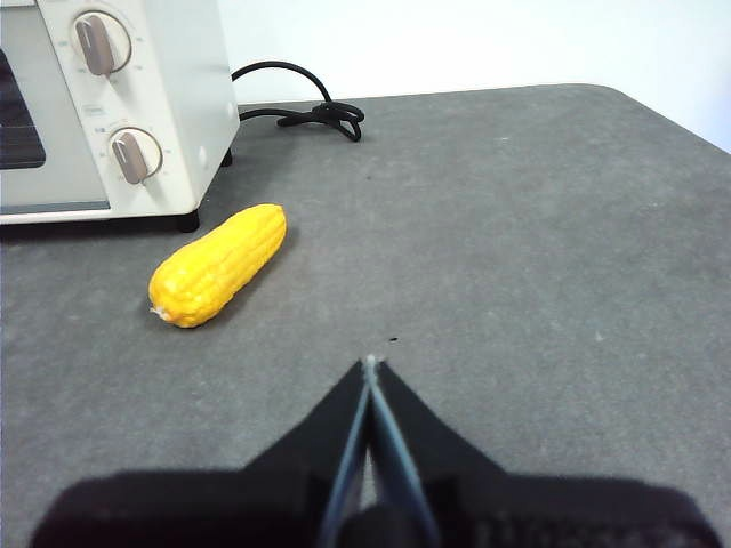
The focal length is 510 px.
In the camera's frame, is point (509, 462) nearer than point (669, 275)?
Yes

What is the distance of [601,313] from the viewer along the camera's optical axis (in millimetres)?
328

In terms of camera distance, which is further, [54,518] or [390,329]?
[390,329]

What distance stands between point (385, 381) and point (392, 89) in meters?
0.700

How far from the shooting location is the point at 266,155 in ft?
1.883

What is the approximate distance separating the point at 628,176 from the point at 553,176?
0.226 ft

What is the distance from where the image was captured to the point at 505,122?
0.637 meters

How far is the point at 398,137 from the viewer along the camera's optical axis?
61.0 cm

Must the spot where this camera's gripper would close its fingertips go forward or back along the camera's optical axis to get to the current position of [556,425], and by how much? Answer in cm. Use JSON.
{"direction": "forward", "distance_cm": 12.4}

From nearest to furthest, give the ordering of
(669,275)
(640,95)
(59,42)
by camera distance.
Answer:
(59,42), (669,275), (640,95)

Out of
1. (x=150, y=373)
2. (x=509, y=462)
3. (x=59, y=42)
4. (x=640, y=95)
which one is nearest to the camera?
(x=509, y=462)

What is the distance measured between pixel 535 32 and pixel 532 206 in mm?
391

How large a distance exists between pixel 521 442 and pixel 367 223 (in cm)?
23.9

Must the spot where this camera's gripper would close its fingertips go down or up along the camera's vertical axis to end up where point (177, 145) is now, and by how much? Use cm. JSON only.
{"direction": "up", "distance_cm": 11.8}

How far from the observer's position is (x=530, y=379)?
28.4cm

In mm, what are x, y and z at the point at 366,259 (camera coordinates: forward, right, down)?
(390, -7, -10)

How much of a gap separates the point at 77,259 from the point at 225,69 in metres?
0.235

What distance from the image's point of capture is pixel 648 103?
30.50 inches

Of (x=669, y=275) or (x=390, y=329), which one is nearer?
(x=390, y=329)

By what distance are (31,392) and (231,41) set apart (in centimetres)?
56.4

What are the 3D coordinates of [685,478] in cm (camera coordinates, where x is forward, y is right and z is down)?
(23.1, 13.9, 9.3)

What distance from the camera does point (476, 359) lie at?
298mm

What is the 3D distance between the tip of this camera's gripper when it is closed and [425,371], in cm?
16.3

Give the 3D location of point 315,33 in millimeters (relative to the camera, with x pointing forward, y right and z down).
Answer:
(704, -80, -326)

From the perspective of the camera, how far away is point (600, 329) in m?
0.316

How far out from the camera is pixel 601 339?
0.308 metres

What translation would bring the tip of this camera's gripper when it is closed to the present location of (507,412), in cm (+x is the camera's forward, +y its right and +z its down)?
(13.1, 6.8, 4.6)
